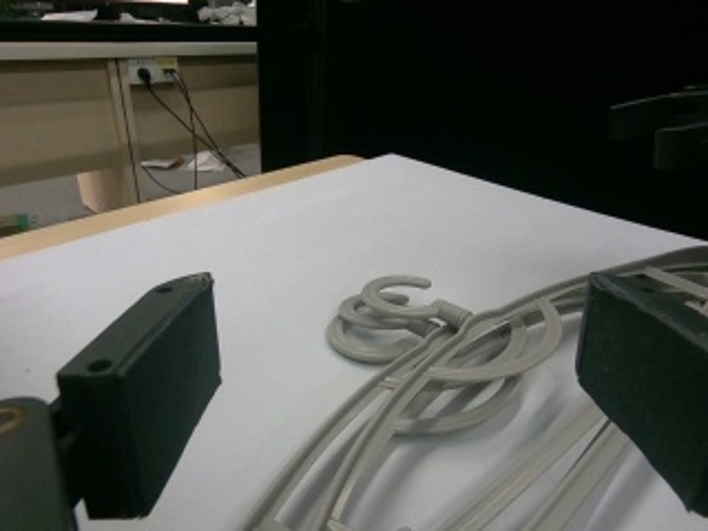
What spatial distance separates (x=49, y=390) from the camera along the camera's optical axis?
0.270 metres

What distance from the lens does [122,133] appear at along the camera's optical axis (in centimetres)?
157.1

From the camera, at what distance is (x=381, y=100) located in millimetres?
1256

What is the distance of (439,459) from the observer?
0.805ft

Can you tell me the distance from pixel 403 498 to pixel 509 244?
1.019 ft

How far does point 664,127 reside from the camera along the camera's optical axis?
32.7cm

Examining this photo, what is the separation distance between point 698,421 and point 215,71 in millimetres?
1804

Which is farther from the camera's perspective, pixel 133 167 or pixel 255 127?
pixel 255 127

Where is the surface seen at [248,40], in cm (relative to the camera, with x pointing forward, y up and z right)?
(161.5, 76.0, -35.4)

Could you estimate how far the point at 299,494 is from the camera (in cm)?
22.4

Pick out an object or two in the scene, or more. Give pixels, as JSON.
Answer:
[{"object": "hangers", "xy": [443, 363]}]

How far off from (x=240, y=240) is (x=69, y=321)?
0.167m

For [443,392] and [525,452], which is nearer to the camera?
[525,452]

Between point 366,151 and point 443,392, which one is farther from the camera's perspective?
point 366,151

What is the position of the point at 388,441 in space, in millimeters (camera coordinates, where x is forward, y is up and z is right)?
(247, -91, 18)

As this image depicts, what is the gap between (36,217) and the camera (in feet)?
6.245

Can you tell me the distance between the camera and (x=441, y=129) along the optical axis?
1144 millimetres

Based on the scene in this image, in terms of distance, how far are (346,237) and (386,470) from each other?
0.877ft
